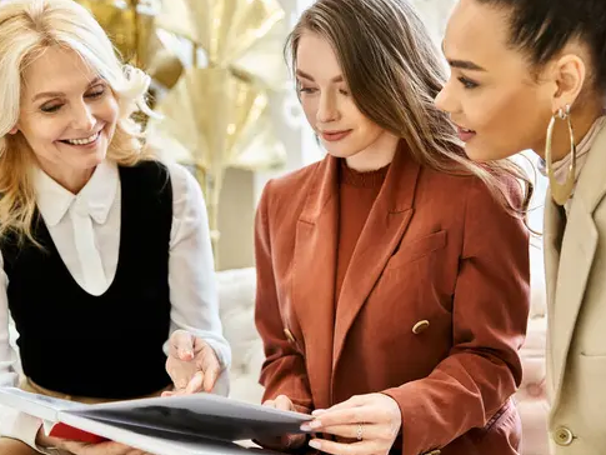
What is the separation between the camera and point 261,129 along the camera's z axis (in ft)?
9.80

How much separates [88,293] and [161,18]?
144 cm

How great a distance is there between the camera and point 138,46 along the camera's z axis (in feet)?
10.4

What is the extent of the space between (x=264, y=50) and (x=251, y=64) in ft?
0.19

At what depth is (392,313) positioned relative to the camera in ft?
4.85

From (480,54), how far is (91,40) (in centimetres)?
79

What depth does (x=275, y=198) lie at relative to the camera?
1.69 metres

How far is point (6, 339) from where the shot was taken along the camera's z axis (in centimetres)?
171

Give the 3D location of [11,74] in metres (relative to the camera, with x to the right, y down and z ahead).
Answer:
(-0.50, -0.26, 1.59)

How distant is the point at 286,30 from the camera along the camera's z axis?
3.02m

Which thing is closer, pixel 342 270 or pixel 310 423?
pixel 310 423

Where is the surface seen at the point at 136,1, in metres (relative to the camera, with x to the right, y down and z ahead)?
(-0.56, -0.77, 3.16)

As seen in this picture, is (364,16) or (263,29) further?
(263,29)

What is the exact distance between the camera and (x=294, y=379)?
159 centimetres

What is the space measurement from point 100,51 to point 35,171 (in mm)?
260

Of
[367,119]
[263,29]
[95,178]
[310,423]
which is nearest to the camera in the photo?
[310,423]

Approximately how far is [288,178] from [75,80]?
1.36ft

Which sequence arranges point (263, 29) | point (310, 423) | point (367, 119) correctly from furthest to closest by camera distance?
point (263, 29) > point (367, 119) > point (310, 423)

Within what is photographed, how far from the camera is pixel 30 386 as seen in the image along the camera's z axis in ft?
5.82

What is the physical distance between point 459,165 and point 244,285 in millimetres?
838

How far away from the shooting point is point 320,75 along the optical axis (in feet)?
4.80

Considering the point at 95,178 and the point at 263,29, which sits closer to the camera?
the point at 95,178

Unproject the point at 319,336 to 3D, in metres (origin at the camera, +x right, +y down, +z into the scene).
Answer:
(0.03, 0.18, 1.53)
